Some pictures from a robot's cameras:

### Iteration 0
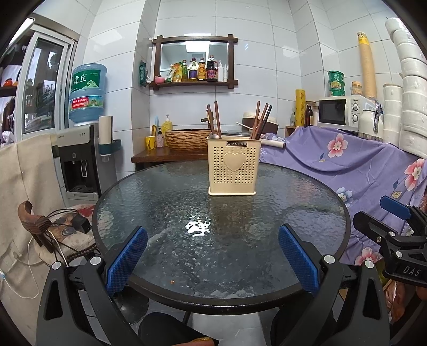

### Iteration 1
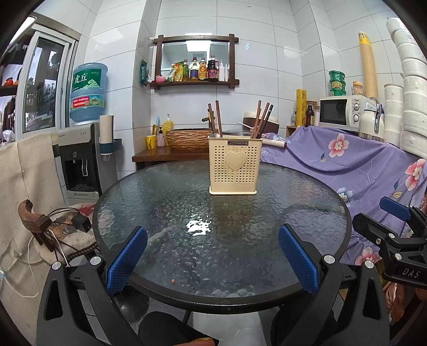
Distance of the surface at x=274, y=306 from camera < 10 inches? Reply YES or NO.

YES

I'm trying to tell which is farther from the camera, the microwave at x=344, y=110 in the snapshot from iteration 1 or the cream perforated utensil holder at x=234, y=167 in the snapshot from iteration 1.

microwave

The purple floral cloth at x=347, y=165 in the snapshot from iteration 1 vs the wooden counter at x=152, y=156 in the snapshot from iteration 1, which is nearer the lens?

purple floral cloth

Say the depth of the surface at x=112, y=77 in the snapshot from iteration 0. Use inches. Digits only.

32.3

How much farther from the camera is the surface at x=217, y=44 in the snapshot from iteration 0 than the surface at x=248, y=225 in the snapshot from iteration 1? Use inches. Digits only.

32.0

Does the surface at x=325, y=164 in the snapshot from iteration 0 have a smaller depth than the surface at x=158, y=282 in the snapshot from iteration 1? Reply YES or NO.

NO

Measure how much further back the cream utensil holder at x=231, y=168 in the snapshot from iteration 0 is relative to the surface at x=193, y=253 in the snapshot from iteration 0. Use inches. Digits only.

7.1

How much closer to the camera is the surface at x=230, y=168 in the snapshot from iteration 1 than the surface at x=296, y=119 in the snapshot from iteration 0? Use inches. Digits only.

33.6

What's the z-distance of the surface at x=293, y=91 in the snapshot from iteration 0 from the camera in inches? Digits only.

52.2

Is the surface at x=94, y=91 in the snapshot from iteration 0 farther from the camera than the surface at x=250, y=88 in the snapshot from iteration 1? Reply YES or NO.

NO

